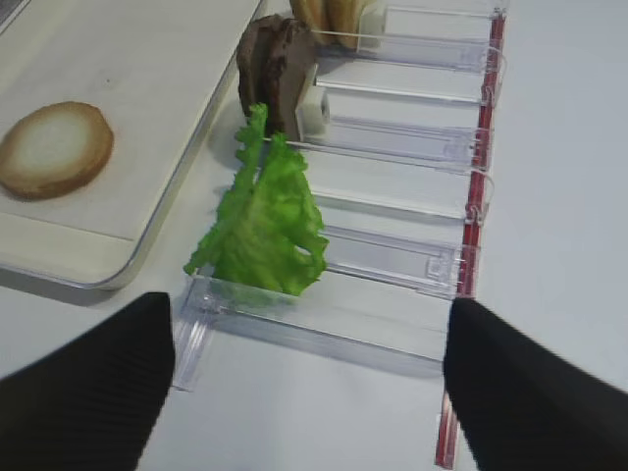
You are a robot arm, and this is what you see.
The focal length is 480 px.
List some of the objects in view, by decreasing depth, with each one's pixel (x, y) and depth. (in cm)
white tray: [157, 71], 45.8 cm
bread slice: [55, 150], 39.7 cm
bread slice: [291, 55], 33.3 cm
bread slice: [254, 45], 32.7 cm
green lettuce leaf: [265, 235], 29.2 cm

